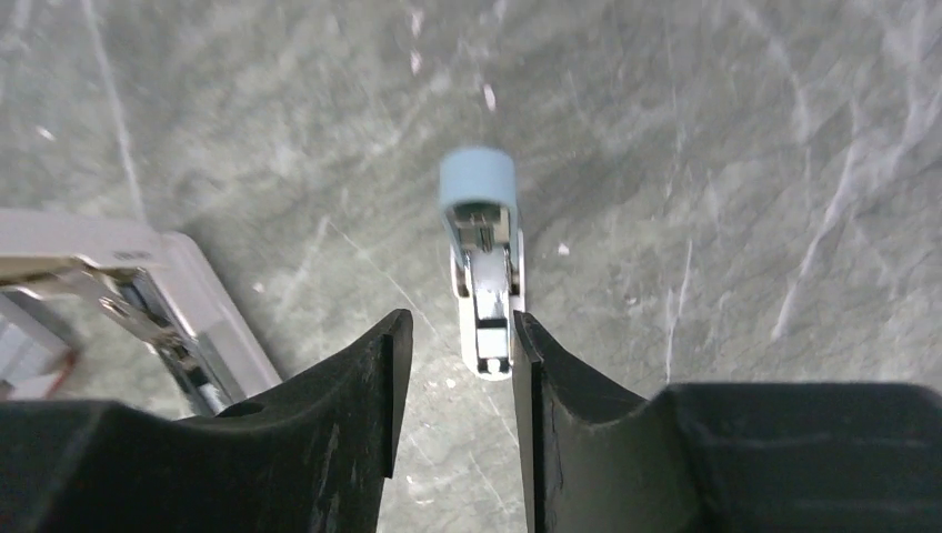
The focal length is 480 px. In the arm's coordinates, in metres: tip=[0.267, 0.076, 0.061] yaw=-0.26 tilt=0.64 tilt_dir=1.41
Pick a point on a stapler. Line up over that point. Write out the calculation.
Stapler: at (136, 269)
Going straight down, the gripper lands at: (472, 290)
Gap right in the image ≈ -0.126 m
Gap up in the image ≈ 0.010 m
Image right, in the arm's axes = (cos(yaw), sin(yaw)) = (cos(-0.26), sin(-0.26)) = (0.966, -0.257)
Image up, in the arm's axes = (-sin(yaw), cos(yaw)) = (0.257, 0.966)
Move = gap right × image right + gap up × image up = -0.126 × (0.966, -0.257) + 0.010 × (0.257, 0.966) = (-0.119, 0.042) m
Goal = tip + move = (0.267, 0.076) + (-0.119, 0.042) = (0.148, 0.118) m
Distance to move = √((-0.119)² + 0.042²) = 0.126 m
Lined up before the move (within 0.02 m)? 0.126 ≥ 0.02, so no
